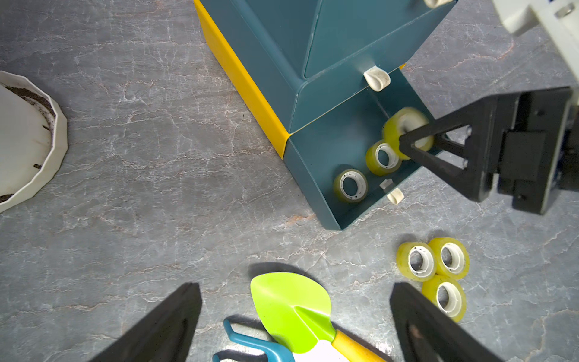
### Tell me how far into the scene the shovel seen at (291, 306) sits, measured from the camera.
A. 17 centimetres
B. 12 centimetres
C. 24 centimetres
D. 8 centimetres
C

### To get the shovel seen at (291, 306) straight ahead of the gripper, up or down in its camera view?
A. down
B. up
A

